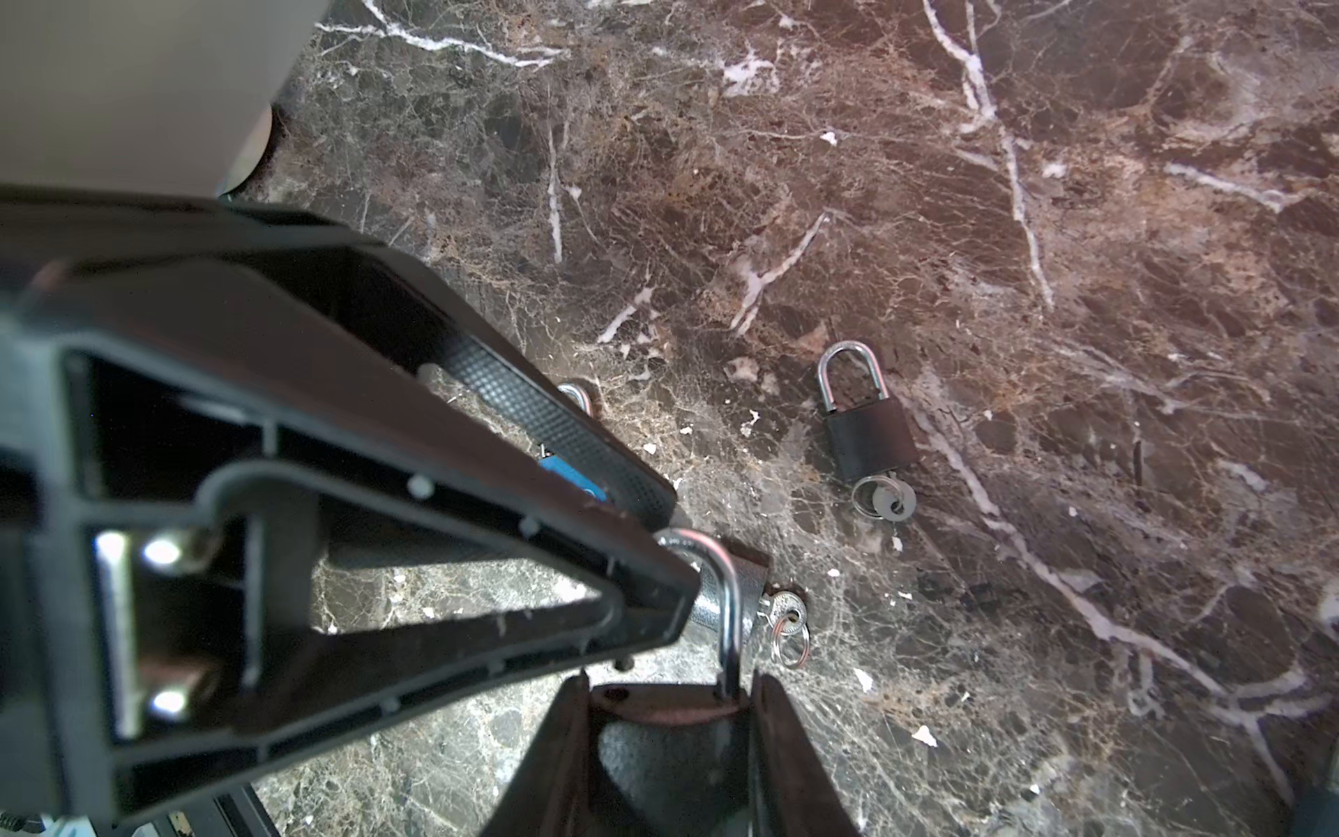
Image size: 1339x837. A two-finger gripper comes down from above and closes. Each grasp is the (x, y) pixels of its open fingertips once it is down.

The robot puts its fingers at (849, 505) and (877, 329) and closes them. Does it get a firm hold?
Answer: Yes

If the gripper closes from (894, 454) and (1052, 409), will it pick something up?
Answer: No

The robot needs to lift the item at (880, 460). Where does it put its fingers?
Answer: [[778, 439], [953, 404]]

